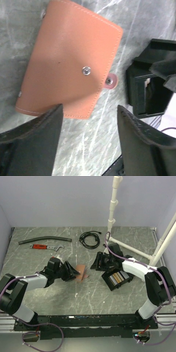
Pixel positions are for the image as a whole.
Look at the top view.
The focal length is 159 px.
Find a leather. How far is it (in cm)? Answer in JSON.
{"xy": [69, 70], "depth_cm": 15.0}
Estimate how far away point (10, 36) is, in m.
0.129
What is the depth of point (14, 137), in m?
0.074
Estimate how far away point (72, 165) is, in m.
0.254
